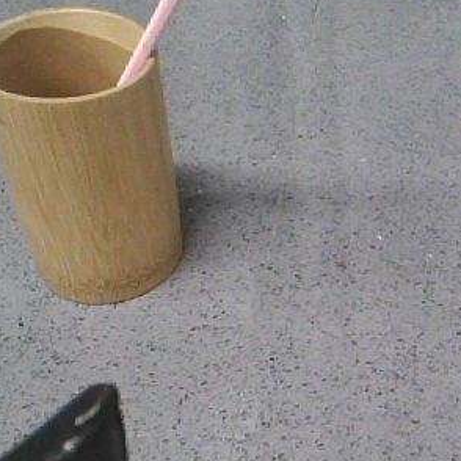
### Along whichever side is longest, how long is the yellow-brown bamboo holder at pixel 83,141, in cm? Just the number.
14.7

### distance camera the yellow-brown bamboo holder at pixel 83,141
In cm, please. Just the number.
33.1

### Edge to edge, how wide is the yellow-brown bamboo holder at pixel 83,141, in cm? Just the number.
7.5

